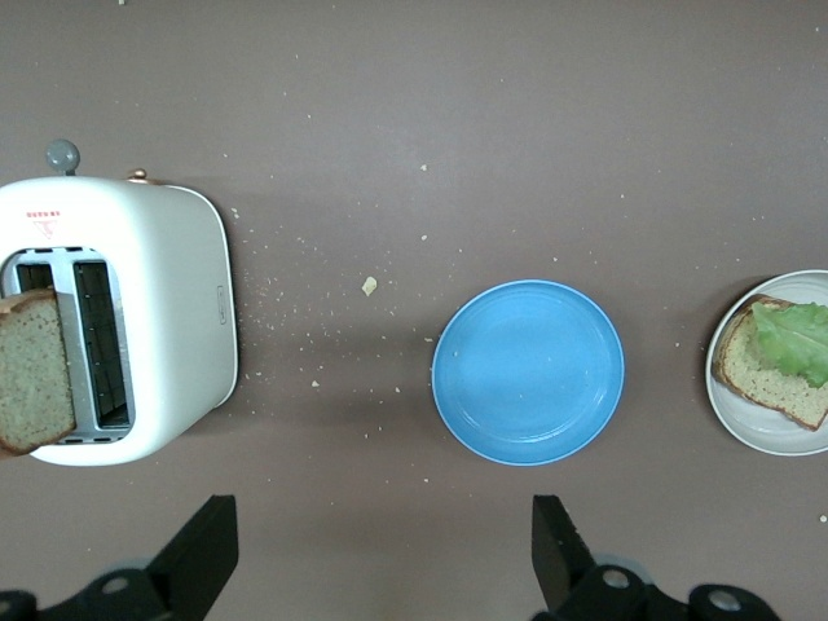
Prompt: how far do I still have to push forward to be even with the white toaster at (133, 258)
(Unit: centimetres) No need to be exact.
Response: 21 cm

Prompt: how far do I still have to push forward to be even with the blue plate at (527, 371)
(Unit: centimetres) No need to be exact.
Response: 37 cm

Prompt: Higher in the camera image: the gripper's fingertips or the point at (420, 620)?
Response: the gripper's fingertips

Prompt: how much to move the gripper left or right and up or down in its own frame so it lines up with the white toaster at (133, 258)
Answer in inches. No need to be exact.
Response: 8 in to the left, then 3 in up

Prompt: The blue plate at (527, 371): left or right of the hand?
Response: right

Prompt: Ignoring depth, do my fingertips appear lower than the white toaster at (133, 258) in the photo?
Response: yes

